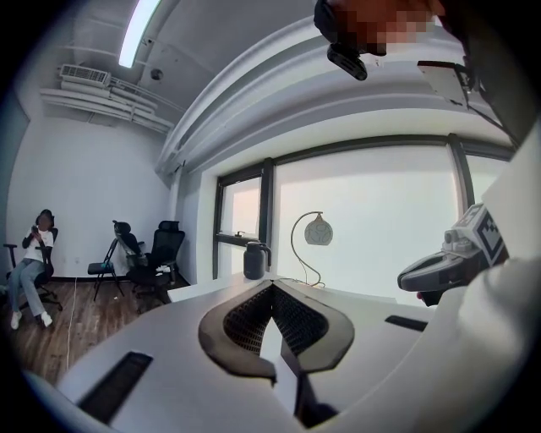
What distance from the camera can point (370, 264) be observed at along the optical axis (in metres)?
0.779

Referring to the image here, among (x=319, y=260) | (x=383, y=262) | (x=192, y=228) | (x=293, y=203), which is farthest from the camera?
(x=192, y=228)

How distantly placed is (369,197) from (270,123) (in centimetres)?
102.1

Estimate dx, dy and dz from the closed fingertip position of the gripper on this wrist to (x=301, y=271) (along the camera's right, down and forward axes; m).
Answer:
(0.265, 0.424, 0.989)

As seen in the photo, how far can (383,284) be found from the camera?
0.701 meters

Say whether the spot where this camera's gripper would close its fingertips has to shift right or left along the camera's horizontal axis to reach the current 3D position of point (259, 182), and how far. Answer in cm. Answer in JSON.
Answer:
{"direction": "left", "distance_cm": 14.7}

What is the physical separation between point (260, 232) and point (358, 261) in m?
0.892

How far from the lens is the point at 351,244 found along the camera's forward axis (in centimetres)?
87.9

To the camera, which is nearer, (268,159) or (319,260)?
(319,260)

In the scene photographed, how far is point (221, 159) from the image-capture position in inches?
52.91

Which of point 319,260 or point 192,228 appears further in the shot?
point 192,228

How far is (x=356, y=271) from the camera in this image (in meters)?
0.835

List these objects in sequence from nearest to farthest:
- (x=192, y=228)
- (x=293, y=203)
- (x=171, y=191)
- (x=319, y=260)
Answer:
(x=319, y=260) → (x=293, y=203) → (x=192, y=228) → (x=171, y=191)

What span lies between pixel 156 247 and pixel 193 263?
2.017ft

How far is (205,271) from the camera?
164.7cm

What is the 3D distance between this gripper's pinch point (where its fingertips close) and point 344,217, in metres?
0.992

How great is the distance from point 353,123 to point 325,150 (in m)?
0.329

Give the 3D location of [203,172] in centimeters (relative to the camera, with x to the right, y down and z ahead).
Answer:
(-92.9, -62.5, 158.1)

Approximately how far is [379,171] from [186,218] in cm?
243.9

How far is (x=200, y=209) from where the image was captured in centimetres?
158.7

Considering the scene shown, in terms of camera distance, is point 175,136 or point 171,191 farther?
point 171,191

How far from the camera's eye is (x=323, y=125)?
735 mm

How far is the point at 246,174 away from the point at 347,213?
114.6 centimetres

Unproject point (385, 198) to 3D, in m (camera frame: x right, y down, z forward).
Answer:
(0.835, -0.148, 0.746)

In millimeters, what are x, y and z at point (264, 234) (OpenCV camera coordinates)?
(-68, 156, 1226)

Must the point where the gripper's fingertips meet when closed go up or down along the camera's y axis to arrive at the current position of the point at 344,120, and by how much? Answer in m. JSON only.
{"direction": "up", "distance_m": 0.696}

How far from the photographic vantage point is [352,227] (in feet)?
2.890
